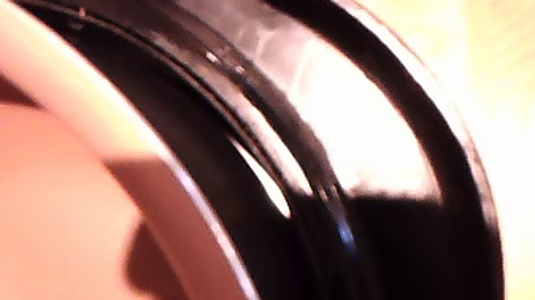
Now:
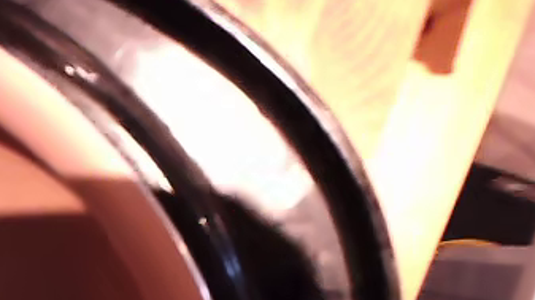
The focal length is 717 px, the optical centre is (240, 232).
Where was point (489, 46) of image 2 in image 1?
out of view
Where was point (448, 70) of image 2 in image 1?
out of view
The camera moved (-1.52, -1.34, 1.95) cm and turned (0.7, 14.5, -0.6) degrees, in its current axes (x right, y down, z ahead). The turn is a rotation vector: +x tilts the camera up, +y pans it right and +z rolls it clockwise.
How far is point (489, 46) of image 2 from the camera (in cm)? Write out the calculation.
Match in image 1: out of view, so can't triangulate
Depth by eye: about 34.1 cm
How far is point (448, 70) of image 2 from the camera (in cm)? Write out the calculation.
Match in image 1: out of view, so can't triangulate
Depth by eye: about 34.0 cm
